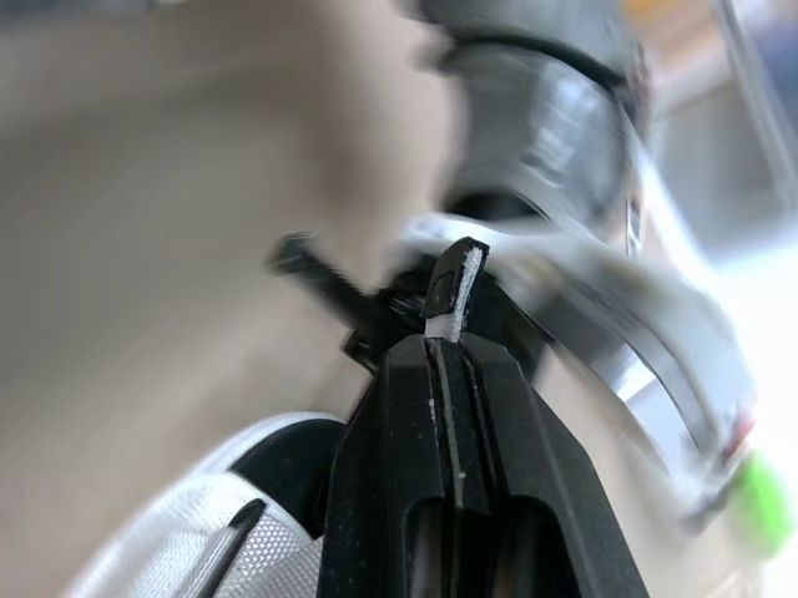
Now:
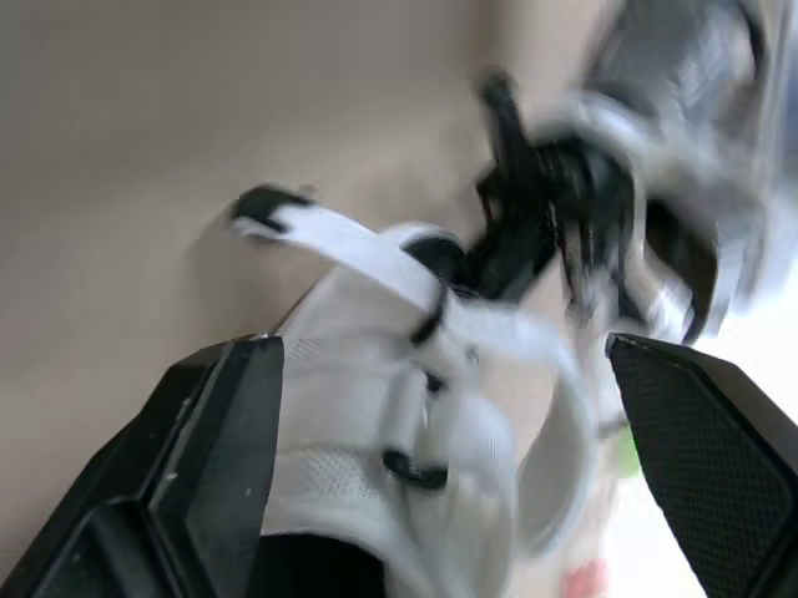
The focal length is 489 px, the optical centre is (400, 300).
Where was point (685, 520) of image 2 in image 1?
on the gripper
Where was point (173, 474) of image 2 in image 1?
on the gripper
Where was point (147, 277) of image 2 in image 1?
out of view
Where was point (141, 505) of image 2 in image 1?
on the gripper
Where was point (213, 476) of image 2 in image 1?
on the gripper
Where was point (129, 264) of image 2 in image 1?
out of view
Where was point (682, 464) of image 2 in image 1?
on the gripper
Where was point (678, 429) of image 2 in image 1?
on the gripper
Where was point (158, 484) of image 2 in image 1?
on the gripper
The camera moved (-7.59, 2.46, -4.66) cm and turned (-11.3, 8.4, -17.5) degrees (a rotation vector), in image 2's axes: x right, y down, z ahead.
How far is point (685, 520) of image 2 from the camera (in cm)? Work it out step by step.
In image 1: it moves with the camera, so can't triangulate
Depth ≈ 7.6 cm
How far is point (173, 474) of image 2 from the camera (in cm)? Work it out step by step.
In image 1: it moves with the camera, so can't triangulate
Depth ≈ 5.8 cm
